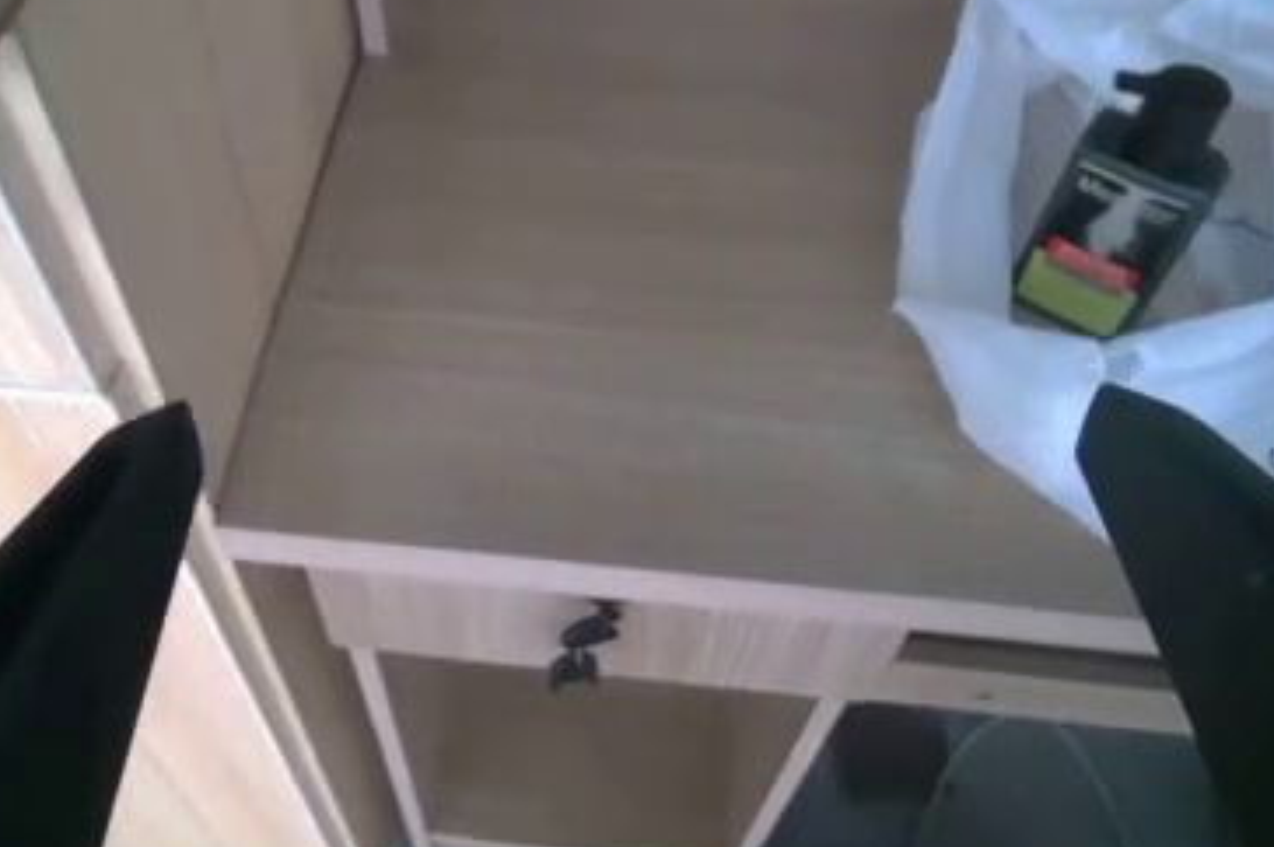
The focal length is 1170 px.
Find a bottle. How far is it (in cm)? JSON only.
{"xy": [1146, 169], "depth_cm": 49.3}
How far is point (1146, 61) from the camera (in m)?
0.605
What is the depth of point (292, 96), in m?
0.562
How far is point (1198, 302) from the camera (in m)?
0.578
